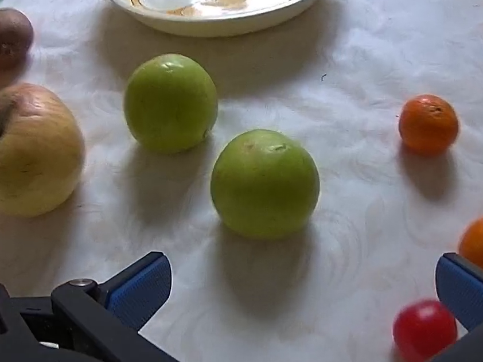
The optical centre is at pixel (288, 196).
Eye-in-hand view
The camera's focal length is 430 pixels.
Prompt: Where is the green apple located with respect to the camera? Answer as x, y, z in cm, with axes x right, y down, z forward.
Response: -1.6, 1.2, 18.8

